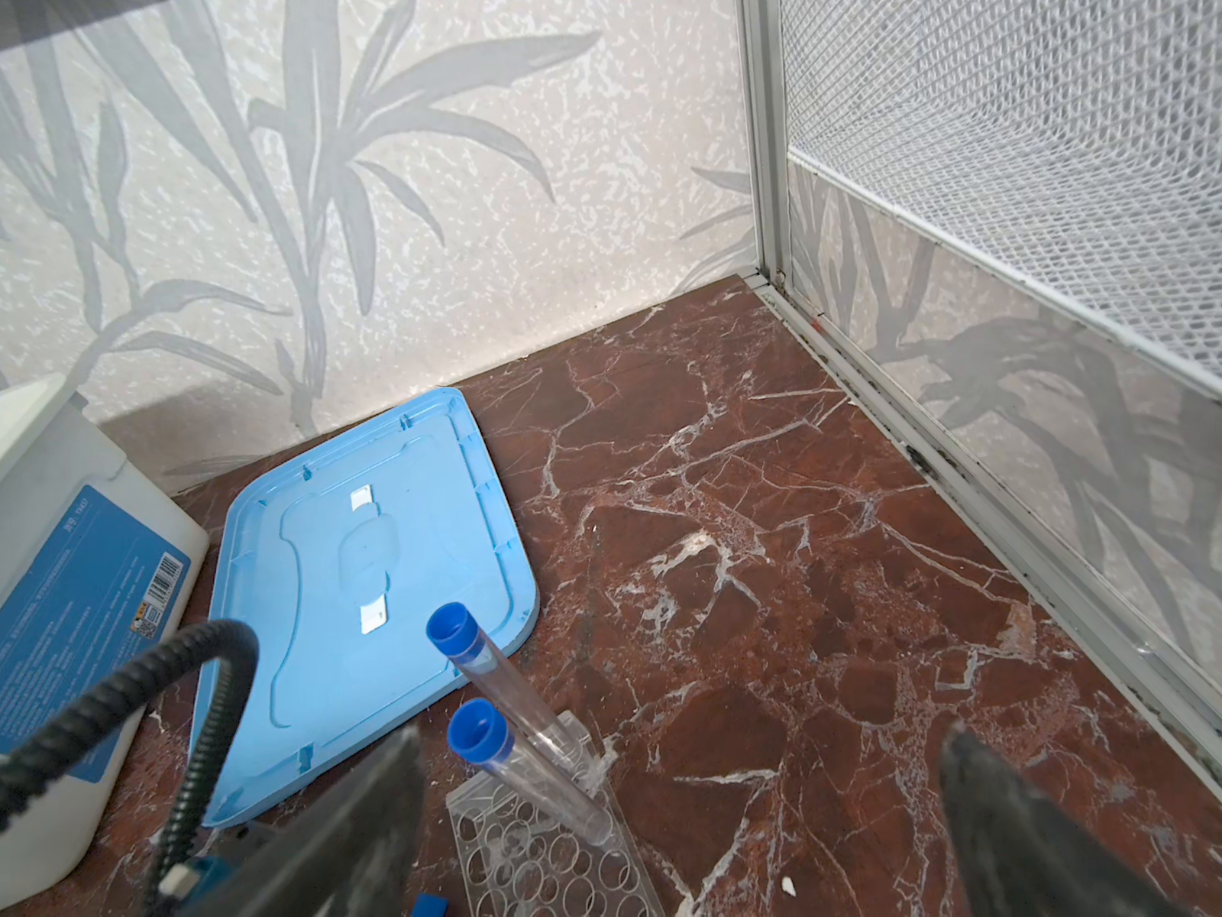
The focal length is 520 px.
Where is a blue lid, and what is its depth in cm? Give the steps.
Position in the image: (483, 740)
Endpoints: (464, 705), (491, 759)
Size in pixels = sqrt((491 - 464)**2 + (759 - 705)**2) = 60 px
Actual size ~ 1.8 cm
Depth = focal length * actual size / size in pixels = 520 * 1.8 / 60 = 15.6 cm
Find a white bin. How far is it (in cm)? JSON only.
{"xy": [80, 549], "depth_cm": 37.9}
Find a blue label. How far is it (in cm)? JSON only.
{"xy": [85, 609], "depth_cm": 37.0}
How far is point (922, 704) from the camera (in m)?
0.289
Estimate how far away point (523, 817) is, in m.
0.292
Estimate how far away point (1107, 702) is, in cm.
27.2
